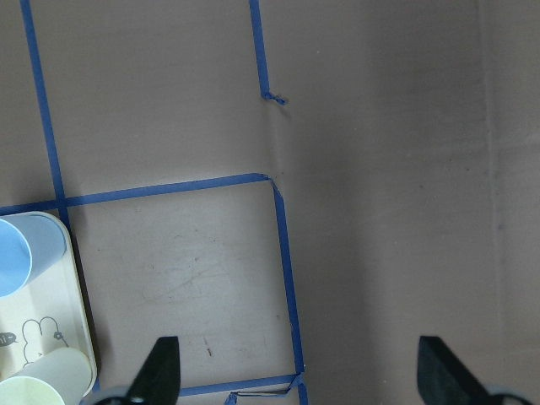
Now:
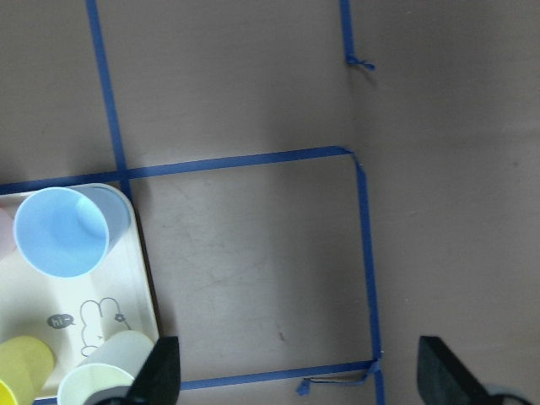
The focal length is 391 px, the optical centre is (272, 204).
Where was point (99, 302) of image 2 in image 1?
[39, 321]
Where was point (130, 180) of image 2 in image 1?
[68, 208]
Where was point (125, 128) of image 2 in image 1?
[62, 160]
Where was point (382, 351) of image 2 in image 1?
[305, 365]
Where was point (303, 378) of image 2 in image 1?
[230, 392]
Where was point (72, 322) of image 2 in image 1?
[15, 340]
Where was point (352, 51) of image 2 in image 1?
[267, 87]
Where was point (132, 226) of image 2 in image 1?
[67, 250]
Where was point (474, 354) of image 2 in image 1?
[396, 369]
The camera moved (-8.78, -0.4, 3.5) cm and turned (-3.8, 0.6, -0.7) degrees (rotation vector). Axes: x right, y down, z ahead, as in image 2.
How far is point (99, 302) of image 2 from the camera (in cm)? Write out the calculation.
In image 1: (39, 321)
Lens distortion: small
Without the rotation = (39, 321) rotated by (3.8, -0.6, 0.7) degrees = (36, 291)
Parallax in x = 36 − 99 = -63 px
Pixels from centre = 36 − 272 = -236 px
Depth = (focal length × move right − pixels from centre × move ahead) ÷ parallax = (391 × (-8.78) − (-236) × 3.5) ÷ (-63) = (-3432.98 − (-826)) ÷ (-63) = -2606.98 ÷ (-63) = 41.4 cm
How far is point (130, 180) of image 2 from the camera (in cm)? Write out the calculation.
In image 1: (68, 208)
Lens distortion: small
Without the rotation = (68, 208) rotated by (3.8, -0.6, 0.7) degrees = (63, 179)
Parallax in x = 63 − 130 = -67 px
Pixels from centre = 63 − 272 = -209 px
Depth = (focal length × move right − pixels from centre × move ahead) ÷ parallax = (391 × (-8.78) − (-209) × 3.5) ÷ (-67) = (-3432.98 − (-731.5)) ÷ (-67) = -2701.48 ÷ (-67) = 40.3 cm
